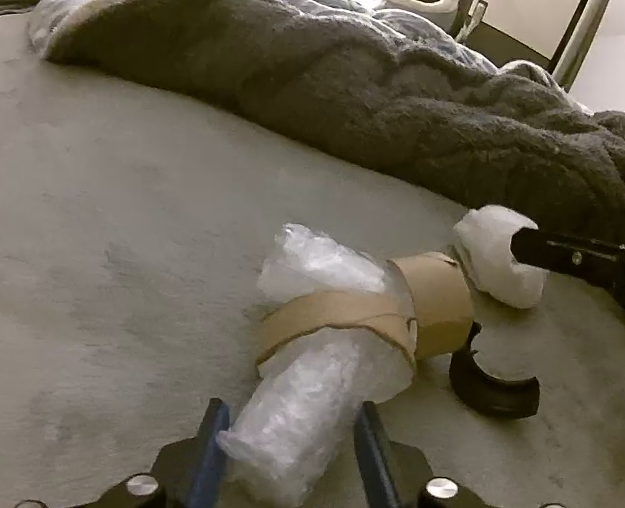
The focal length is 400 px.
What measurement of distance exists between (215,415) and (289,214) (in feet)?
0.44

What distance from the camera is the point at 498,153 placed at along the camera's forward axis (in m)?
0.27

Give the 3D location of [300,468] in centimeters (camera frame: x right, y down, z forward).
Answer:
(-0.3, 5.4, 9.1)

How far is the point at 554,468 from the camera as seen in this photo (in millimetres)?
139

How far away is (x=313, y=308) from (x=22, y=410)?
10.6 cm

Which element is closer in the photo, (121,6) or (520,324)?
(520,324)

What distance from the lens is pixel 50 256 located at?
0.15m

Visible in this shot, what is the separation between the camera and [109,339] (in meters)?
0.13

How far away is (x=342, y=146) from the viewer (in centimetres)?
27.5

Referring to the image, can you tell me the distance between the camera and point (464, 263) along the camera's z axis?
0.751 feet

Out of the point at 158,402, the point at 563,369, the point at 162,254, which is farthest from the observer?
the point at 563,369

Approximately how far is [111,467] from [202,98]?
28.9 centimetres

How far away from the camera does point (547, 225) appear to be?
0.891 feet

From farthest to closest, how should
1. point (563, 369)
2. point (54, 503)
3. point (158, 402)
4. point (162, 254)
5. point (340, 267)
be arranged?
point (563, 369) > point (162, 254) > point (340, 267) > point (158, 402) > point (54, 503)

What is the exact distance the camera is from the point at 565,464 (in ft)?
0.47

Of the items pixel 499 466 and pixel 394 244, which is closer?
pixel 499 466

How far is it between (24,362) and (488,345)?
8.23 inches

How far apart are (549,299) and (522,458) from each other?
13.3 cm

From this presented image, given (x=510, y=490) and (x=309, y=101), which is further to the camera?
(x=309, y=101)

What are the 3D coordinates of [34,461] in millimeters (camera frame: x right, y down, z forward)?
(-88, 63, 90)

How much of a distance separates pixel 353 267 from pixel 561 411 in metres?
0.14

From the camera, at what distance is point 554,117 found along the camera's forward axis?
1.147 feet

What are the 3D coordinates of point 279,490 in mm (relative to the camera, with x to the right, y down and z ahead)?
(-8, 60, 88)
